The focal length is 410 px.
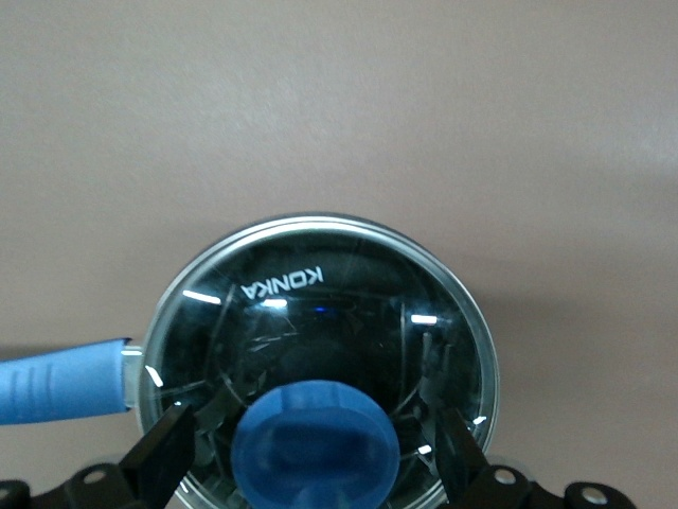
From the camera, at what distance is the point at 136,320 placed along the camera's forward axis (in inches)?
10.76

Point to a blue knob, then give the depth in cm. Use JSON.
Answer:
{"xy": [315, 445], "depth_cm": 14.1}

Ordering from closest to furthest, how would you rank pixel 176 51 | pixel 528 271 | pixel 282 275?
pixel 282 275
pixel 176 51
pixel 528 271

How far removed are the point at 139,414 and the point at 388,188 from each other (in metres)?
0.186

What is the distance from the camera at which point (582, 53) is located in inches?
9.94

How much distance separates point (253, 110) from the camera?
25.5 cm

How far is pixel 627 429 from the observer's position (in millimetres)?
291

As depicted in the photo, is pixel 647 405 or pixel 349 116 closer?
pixel 349 116

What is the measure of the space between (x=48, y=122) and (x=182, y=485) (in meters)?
0.229

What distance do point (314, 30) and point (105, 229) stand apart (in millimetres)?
182

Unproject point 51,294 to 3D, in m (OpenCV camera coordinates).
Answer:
(-0.193, 0.023, 0.270)

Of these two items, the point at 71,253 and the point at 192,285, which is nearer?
the point at 192,285

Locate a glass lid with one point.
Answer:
(317,350)

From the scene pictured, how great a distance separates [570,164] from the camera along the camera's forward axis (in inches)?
10.34

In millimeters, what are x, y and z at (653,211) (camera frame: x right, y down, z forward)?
(205, -31, 268)

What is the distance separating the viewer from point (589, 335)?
0.280m

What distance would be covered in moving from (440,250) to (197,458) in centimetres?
18.2

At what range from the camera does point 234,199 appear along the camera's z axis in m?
0.263

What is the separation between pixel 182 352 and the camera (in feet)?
0.575
